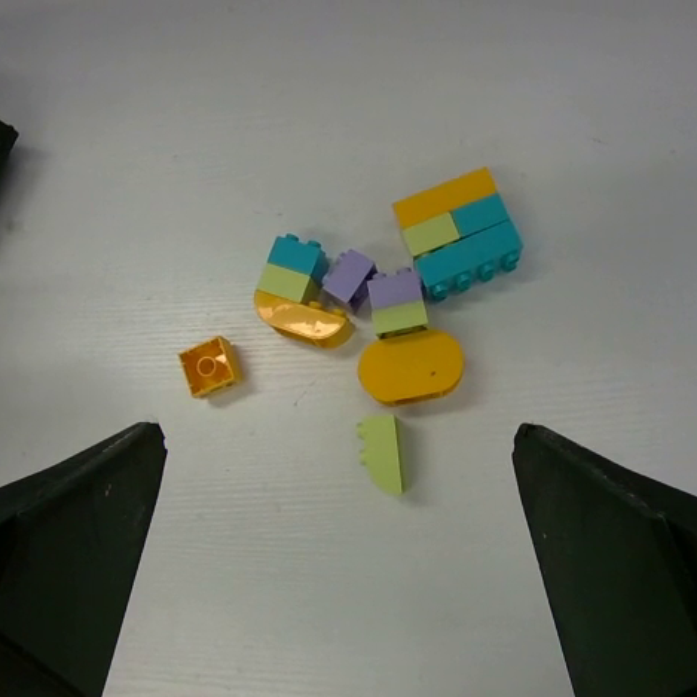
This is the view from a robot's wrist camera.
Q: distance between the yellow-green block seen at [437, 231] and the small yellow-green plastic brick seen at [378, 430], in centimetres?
12.7 centimetres
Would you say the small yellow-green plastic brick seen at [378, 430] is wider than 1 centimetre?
yes
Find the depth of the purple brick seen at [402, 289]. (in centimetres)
35.4 centimetres
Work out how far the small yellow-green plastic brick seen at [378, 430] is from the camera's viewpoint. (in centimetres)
34.7 centimetres
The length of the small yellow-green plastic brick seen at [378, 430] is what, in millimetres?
43 millimetres
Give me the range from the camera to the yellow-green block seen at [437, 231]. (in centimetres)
36.0 centimetres
